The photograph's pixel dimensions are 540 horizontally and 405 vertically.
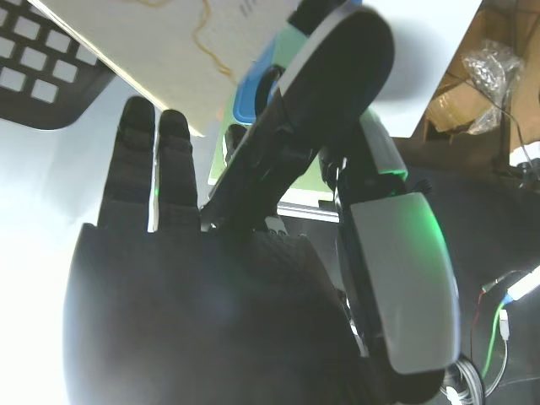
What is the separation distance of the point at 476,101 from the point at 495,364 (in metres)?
0.771

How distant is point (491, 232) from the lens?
839 mm

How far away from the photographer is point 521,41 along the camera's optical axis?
753 mm

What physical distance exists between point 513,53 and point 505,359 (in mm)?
848

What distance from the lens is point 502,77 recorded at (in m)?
0.785

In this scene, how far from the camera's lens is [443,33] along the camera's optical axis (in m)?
0.366

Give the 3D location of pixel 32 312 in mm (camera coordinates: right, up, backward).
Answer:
(-280, -103, -309)

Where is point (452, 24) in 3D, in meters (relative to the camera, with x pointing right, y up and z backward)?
(0.223, 0.253, -0.348)

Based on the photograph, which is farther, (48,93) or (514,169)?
(514,169)

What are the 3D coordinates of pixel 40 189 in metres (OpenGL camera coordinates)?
(-0.259, 0.036, -0.298)

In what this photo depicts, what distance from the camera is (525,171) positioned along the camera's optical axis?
2.344ft

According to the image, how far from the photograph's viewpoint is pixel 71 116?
0.209 m

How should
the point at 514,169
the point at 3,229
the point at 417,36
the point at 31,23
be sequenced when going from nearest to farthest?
the point at 31,23, the point at 3,229, the point at 417,36, the point at 514,169

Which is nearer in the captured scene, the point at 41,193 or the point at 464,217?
the point at 41,193

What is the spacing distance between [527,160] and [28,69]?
961 mm

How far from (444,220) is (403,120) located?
0.390 m

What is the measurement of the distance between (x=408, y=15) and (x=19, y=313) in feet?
1.930

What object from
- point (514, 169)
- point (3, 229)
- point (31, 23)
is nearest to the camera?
point (31, 23)

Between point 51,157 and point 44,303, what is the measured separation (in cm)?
17.0

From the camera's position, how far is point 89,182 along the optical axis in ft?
1.156

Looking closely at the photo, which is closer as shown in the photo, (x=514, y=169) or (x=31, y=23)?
(x=31, y=23)

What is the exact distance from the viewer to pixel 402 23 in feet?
1.216

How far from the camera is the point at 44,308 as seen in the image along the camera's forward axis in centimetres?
32.2
